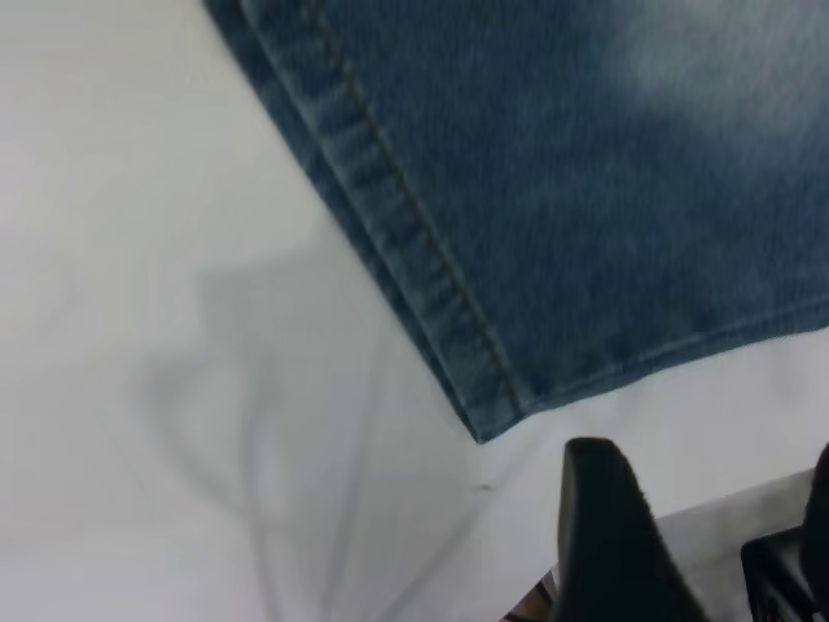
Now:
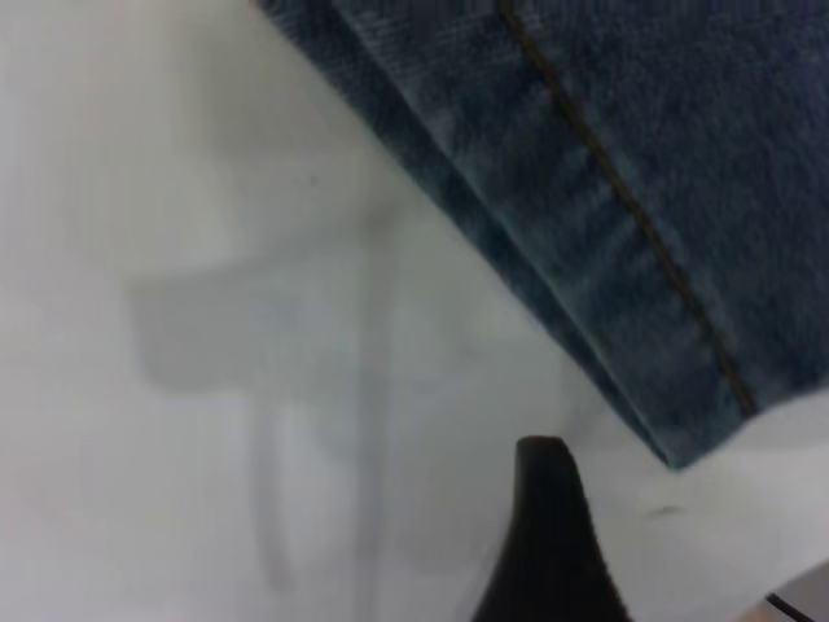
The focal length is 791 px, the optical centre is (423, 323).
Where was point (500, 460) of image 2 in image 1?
[403, 459]
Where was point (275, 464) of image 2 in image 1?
[277, 440]
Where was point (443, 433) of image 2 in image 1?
[374, 435]
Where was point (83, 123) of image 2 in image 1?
[235, 237]
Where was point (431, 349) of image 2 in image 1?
[374, 379]
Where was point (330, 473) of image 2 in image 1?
[307, 452]
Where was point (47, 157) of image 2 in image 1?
[214, 249]
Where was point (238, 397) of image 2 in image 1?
[268, 392]
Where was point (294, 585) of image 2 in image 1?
[268, 536]
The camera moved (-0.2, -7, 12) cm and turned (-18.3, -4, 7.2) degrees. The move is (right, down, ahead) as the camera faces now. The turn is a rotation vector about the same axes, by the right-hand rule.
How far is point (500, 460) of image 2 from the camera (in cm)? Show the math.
Match in image 1: (403, 459)
Lens distortion: small
Corrected for the turn = (403, 459) rotated by (18.3, 4, -7.2) degrees = (460, 203)
Shift in y = 203 - 460 = -257 px
Pixels from centre = 203 - 323 = -120 px
Depth = (focal length · move down - pixels from centre · move ahead) / shift = (791 · (-7) - (-120) · 12) / (-257) = (-5537 - (-1440)) / (-257) = -4097 / (-257) = 15.9 cm
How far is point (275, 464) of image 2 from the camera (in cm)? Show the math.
Match in image 1: (277, 440)
Lens distortion: small
Corrected for the turn = (277, 440) rotated by (18.3, 4, -7.2) degrees = (333, 200)
Shift in y = 200 - 464 = -264 px
Pixels from centre = 200 - 323 = -123 px
Depth = (focal length · move down - pixels from centre · move ahead) / shift = (791 · (-7) - (-123) · 12) / (-264) = (-5537 - (-1476)) / (-264) = -4061 / (-264) = 15.4 cm
